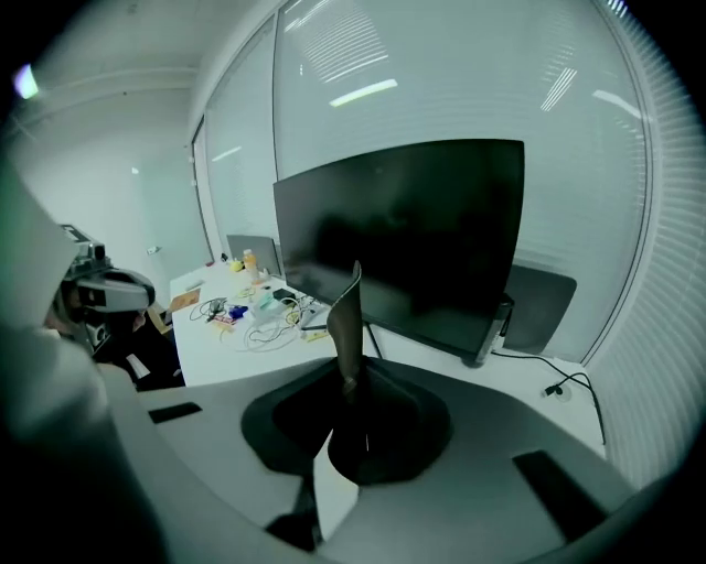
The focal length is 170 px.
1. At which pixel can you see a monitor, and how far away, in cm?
(419, 232), 26 centimetres
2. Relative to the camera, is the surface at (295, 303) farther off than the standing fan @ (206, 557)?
Not found.
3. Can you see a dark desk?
No.
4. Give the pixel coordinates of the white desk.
(232, 332)
